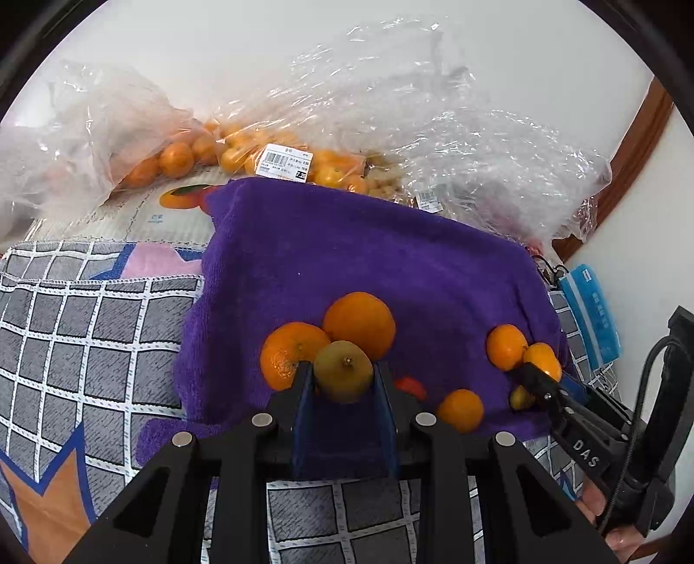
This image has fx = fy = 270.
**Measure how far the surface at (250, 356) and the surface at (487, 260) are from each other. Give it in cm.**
26.9cm

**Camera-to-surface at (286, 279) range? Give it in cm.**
18.6cm

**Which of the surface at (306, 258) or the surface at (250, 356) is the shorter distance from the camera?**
the surface at (250, 356)

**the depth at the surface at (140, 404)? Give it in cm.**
11.2cm

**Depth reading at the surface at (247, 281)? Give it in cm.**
16.4cm

